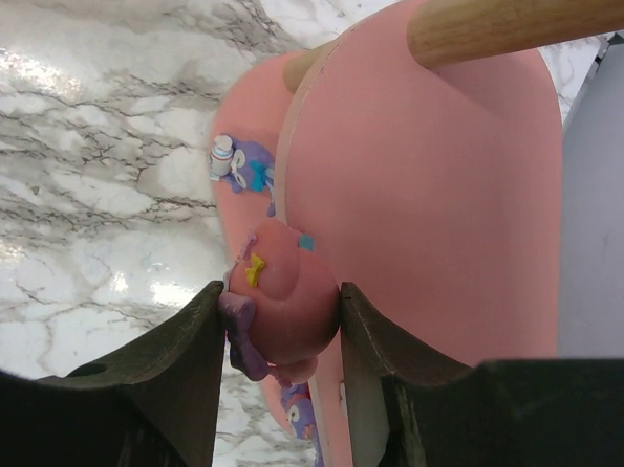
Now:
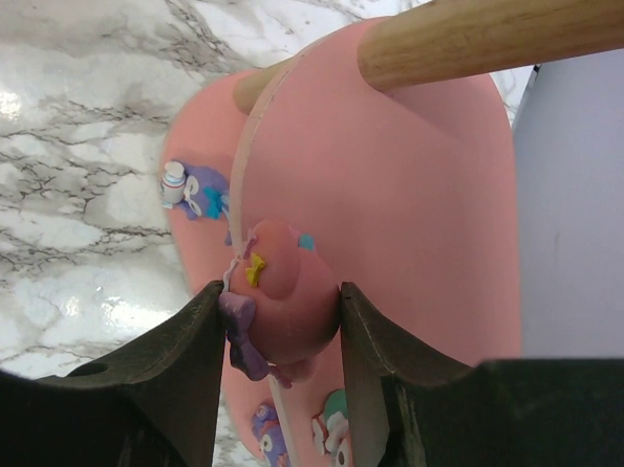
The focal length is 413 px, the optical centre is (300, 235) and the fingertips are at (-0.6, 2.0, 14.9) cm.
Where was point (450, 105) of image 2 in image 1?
[497, 83]
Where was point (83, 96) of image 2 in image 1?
[143, 71]
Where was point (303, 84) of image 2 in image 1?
[351, 57]
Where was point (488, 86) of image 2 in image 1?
[537, 63]
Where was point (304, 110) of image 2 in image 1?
[351, 83]
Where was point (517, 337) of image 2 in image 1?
[552, 338]
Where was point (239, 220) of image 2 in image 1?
[282, 197]
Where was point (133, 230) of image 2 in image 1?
[181, 201]
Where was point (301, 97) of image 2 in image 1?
[348, 71]
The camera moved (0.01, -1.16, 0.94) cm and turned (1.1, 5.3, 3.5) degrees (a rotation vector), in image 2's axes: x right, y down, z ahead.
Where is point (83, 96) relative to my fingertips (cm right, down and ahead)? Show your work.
In image 1: (143, 71)
Lens distortion: small
With the camera's turn undone = (143, 71) rotated by (-1.1, -5.3, -3.5) degrees = (89, 85)
Parallax in y = 85 - 96 = -11 px
Pixels from centre = 85 - 235 = -150 px
Depth = (focal length * move down - pixels from centre * move ahead) / parallax = (413 * (-1.16) - (-150) * 0.94) / (-11) = (-479.08 - (-141)) / (-11) = -338.08 / (-11) = 30.7 cm
Right of the camera ≈ -16.4 cm
Down from the camera ≈ -10.5 cm
Offset = (right, down, depth) - fingertips = (-16.4, -10.5, 30.7) - (-0.6, 2.0, 14.9) = (-15.8, -12.5, 15.8) cm
Between the fingers? no
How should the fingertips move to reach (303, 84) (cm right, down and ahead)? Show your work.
In image 1: (351, 57)
Lens distortion: small
With the camera's turn undone = (351, 57) rotated by (-1.1, -5.3, -3.5) degrees = (302, 66)
Parallax in y = 66 - 84 = -18 px
Pixels from centre = 66 - 235 = -169 px
Depth = (focal length * move down - pixels from centre * move ahead) / parallax = (413 * (-1.16) - (-169) * 0.94) / (-18) = (-479.08 - (-158.86)) / (-18) = -320.22 / (-18) = 17.8 cm
Right of the camera = (x - centre x) * depth / focal length = (303 - 300) * 17.8 / 413 = 0.1 cm
Down from the camera = (y - centre y) * depth / focal length = (84 - 235) * 17.8 / 413 = -6.5 cm
Offset = (right, down, depth) - fingertips = (0.1, -6.5, 17.8) - (-0.6, 2.0, 14.9) = (0.7, -8.5, 2.9) cm
Between the fingers? no
